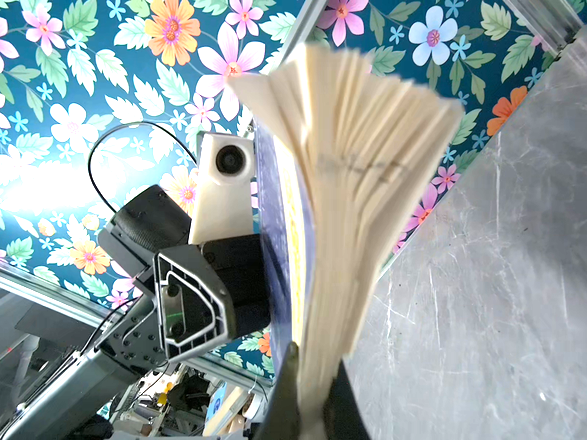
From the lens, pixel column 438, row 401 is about 31.0 centimeters away.
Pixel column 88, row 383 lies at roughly 26.9 centimeters from the camera.
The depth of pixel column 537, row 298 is 26.3 centimeters.
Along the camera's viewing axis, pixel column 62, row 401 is 27.4 centimeters out.
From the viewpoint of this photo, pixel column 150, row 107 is 50.5 centimeters away.
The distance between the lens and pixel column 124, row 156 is 54.7 centimeters.
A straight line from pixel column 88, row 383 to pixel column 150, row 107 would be 43.9 centimeters long.
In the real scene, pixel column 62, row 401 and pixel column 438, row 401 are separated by 42.2 centimeters, point to point.
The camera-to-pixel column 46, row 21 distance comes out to 46.7 centimeters.
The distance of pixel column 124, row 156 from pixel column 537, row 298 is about 72.2 centimeters.
